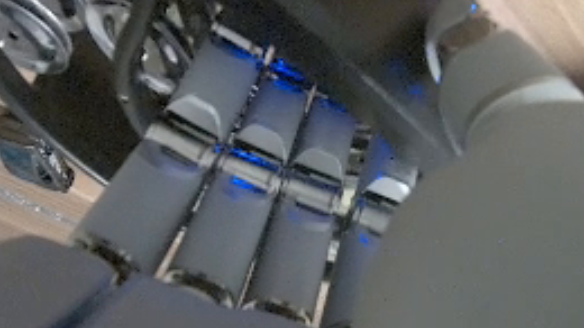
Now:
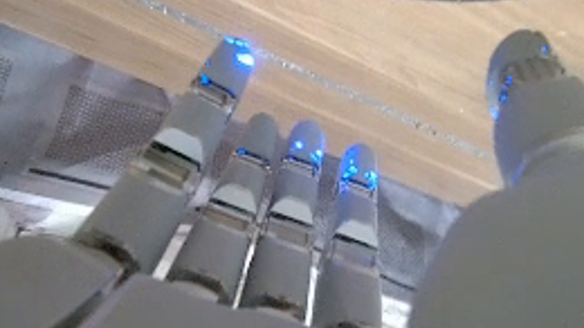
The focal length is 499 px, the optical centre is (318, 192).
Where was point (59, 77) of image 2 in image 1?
out of view
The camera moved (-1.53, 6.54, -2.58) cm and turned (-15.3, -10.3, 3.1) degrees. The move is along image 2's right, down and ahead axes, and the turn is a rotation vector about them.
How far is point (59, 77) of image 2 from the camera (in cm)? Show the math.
Same point in image 1: out of view, so can't triangulate
Depth: about 66.7 cm
